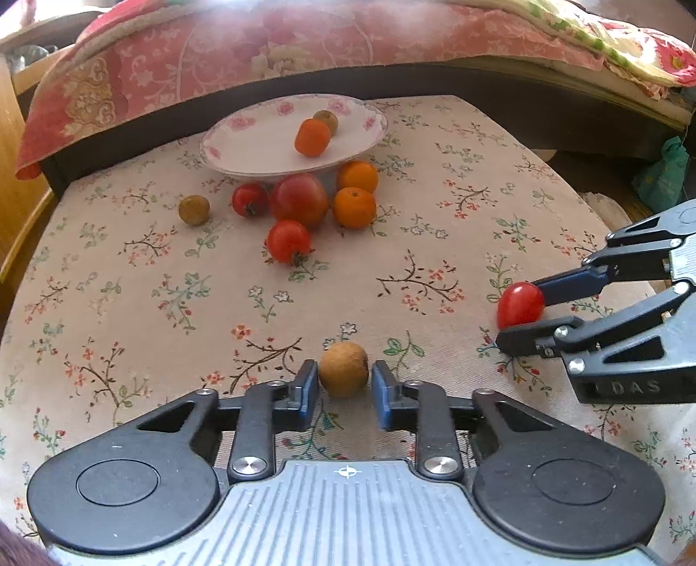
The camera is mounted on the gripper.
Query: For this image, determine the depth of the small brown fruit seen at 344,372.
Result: Estimated at 14.2 cm.
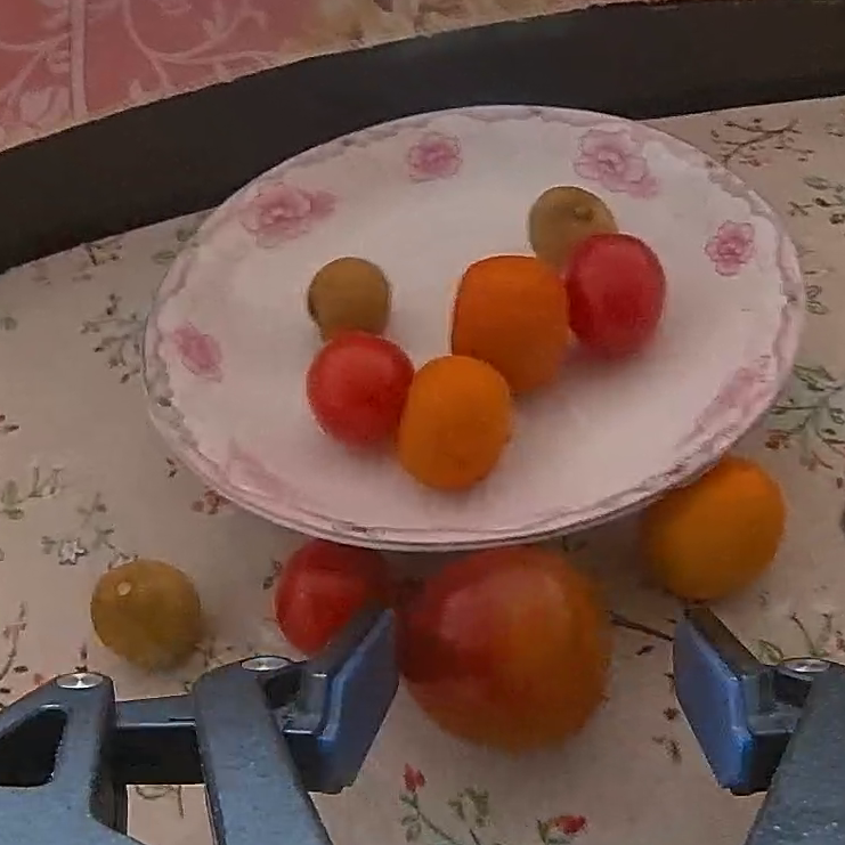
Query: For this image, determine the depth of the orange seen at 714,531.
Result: Estimated at 18.0 cm.
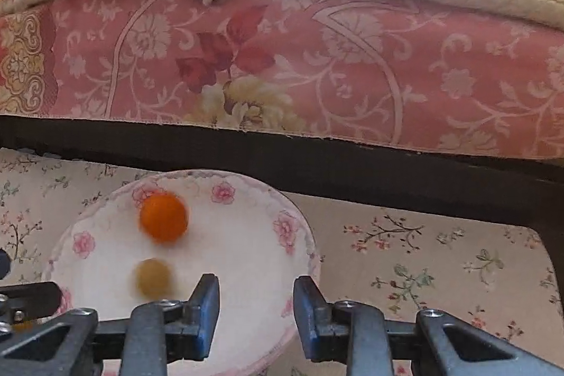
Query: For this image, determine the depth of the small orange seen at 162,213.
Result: Estimated at 27.2 cm.
